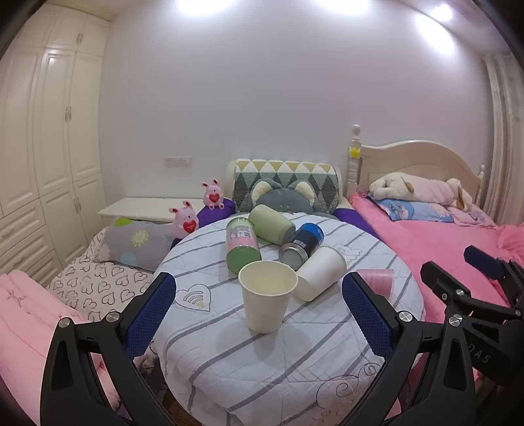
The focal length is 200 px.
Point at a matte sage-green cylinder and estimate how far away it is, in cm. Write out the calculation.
Pixel: (271, 225)
Edges: (263, 239), (278, 212)
Apparent span = sqrt((278 - 263)**2 + (239 - 212)**2) = 31 px
Actual span ~ 7.0 cm
Depth = focal length * actual span / apparent span = 200 * 7.0 / 31 = 45.2 cm
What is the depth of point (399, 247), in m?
0.698
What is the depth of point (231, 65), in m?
1.080
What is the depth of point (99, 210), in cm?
149.6
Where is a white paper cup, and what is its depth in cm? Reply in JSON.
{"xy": [268, 283], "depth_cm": 26.1}
